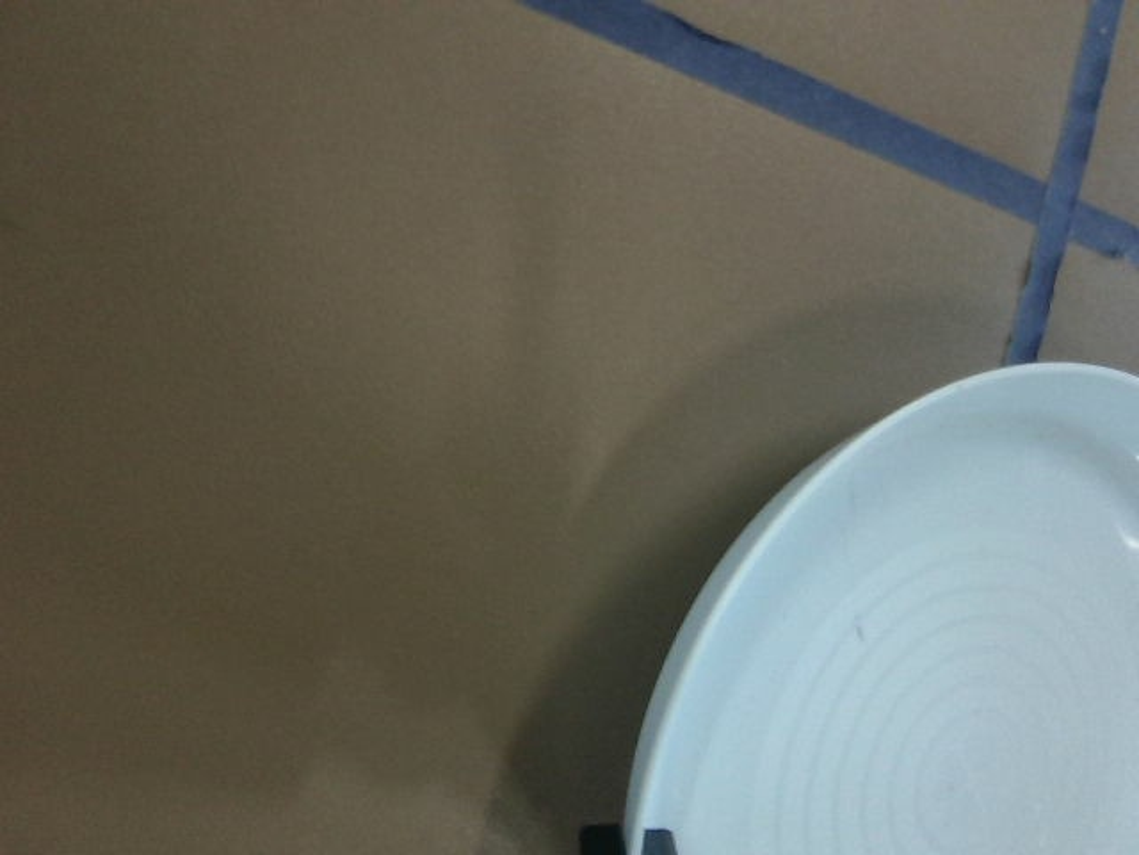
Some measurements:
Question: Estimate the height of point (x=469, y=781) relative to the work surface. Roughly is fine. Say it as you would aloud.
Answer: zero centimetres

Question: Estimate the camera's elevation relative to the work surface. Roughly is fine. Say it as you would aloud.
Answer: fifteen centimetres

